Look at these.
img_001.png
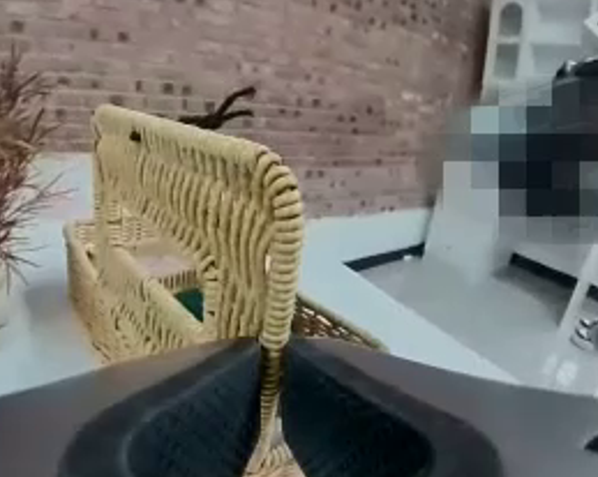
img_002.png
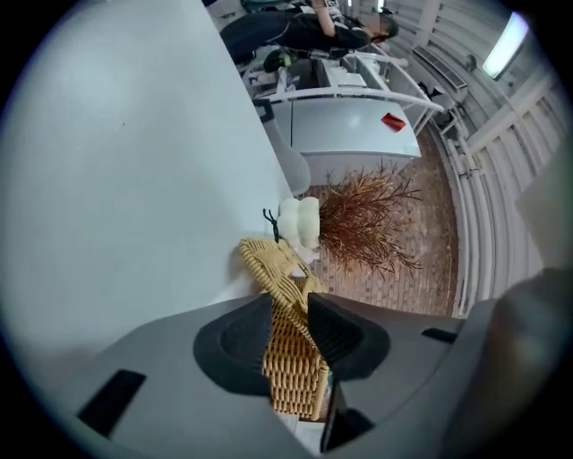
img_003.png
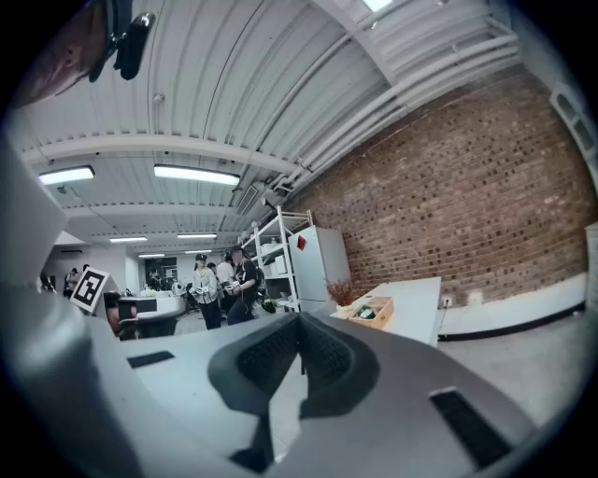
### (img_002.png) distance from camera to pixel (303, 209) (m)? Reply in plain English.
About 0.254 meters from the camera.

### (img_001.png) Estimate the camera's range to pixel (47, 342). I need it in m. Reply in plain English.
I'd estimate 0.285 meters.

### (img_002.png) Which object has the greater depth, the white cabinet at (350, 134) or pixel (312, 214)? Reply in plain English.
Looks like the white cabinet at (350, 134).

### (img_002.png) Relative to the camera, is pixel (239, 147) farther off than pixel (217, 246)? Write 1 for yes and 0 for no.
1

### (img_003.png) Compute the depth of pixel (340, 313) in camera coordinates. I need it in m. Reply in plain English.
It's about 0.789 meters away.

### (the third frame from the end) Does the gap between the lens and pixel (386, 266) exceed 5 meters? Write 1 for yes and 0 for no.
0

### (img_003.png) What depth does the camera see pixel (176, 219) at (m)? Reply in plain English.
Its depth is about 3.294 meters.

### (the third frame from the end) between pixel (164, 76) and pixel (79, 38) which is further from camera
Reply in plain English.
Probably pixel (164, 76).

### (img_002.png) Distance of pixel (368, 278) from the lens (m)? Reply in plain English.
It's about 1.115 meters away.

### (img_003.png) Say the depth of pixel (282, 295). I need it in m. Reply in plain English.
Looks like 2.132 meters.

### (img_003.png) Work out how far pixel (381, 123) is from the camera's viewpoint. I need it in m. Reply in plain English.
Maybe 1.245 meters.

